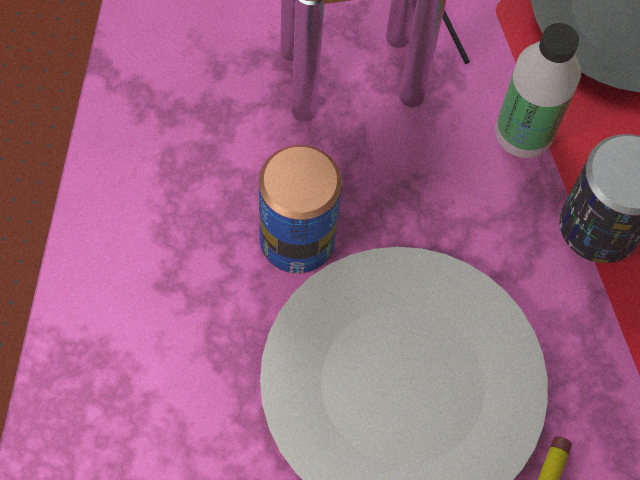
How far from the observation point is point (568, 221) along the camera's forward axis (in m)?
1.079

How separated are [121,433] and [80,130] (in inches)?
11.29

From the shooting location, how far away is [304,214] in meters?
0.975

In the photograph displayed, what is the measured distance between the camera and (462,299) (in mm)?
1069

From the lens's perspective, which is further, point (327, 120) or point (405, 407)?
point (327, 120)

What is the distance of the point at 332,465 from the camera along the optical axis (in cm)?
100.6

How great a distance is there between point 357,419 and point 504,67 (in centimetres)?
37.3

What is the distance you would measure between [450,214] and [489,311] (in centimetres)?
10.1

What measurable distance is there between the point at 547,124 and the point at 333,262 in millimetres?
222

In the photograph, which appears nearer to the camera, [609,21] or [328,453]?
[328,453]

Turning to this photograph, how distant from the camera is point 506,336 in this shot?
105.6cm

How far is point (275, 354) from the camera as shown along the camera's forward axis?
103.9 centimetres

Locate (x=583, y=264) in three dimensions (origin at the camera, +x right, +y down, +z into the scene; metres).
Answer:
(0.233, 0.022, 1.099)

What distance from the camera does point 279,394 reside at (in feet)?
3.366

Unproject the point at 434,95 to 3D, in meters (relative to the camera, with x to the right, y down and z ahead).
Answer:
(0.107, -0.135, 1.162)

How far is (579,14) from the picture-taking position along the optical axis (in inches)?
47.18

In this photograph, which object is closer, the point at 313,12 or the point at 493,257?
the point at 313,12
